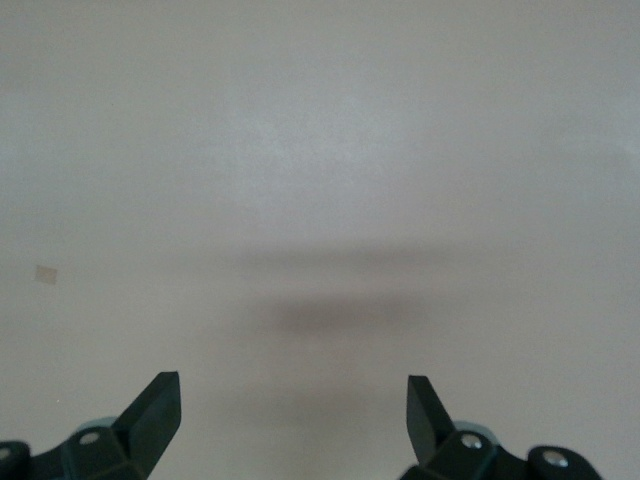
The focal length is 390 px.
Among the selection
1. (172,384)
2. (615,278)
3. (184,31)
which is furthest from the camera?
(615,278)

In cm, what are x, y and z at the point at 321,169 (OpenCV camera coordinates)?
(-0.1, -9.9, 53.4)

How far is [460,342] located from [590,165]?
0.308 meters

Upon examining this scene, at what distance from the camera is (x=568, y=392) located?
1.896ft

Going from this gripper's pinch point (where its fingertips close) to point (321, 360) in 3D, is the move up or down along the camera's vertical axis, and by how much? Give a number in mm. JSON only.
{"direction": "down", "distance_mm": 115}

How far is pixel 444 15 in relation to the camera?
1.668ft

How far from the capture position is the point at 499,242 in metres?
0.548

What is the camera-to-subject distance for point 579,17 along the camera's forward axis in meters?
0.509

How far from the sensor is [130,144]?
52.9 centimetres

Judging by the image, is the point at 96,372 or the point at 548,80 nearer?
the point at 548,80

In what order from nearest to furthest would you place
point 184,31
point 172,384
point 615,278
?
point 172,384
point 184,31
point 615,278

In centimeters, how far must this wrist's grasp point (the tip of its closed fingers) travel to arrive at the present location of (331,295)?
39.4

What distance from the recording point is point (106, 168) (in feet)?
1.748

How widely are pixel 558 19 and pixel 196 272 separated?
0.600 meters

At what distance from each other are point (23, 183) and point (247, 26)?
14.92 inches

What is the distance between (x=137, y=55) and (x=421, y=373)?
0.605m

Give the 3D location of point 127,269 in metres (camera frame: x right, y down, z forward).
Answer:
(-0.279, 0.040, 0.551)

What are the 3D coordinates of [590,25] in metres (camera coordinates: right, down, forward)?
(0.356, -0.288, 0.511)

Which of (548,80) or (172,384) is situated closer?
(172,384)

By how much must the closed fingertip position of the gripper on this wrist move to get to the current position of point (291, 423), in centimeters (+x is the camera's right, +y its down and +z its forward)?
(-3.6, 21.5, 41.8)

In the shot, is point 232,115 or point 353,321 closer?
point 232,115

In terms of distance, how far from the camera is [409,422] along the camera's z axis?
0.465 feet

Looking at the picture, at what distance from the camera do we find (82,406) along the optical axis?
57.7 cm

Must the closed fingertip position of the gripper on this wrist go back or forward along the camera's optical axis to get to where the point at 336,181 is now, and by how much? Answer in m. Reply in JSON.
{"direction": "forward", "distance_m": 0.373}

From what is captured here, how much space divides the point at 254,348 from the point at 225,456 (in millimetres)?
181

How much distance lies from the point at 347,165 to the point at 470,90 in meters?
0.194

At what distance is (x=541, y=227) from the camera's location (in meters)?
0.546
